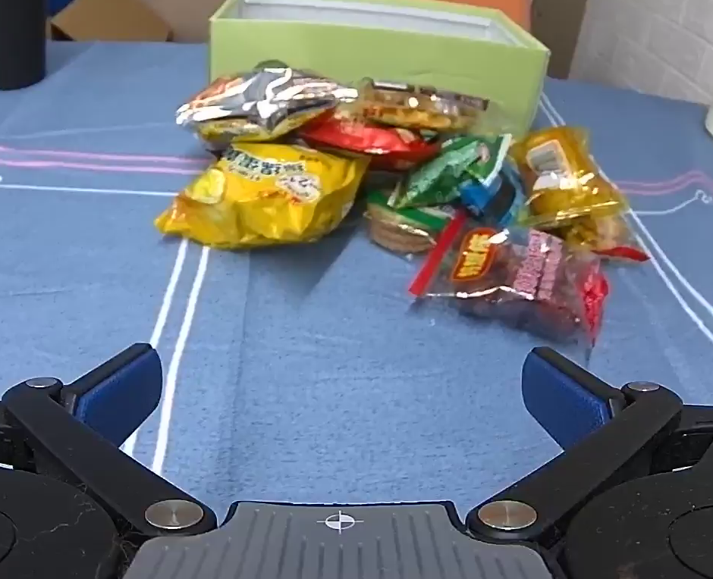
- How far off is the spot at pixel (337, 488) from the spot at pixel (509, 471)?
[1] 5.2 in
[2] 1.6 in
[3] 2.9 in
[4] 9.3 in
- [3]
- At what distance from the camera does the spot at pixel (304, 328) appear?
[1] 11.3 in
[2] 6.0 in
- [1]
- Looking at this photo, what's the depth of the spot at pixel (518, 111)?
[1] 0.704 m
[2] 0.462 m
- [2]
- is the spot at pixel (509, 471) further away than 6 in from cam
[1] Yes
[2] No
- [1]
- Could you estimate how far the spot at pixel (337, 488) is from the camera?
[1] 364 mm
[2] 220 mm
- [2]
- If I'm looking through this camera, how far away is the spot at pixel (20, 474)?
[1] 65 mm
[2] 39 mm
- [1]
